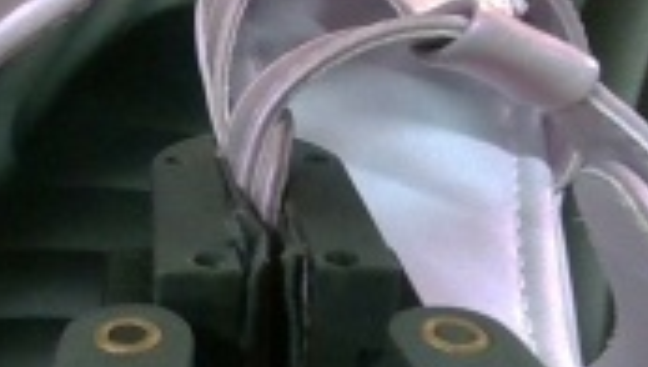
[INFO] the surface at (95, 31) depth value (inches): 9.5
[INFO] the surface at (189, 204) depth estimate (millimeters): 93
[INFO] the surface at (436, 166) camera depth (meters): 0.143
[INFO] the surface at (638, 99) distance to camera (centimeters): 20.2
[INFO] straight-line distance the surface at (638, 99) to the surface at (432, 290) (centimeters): 10.0
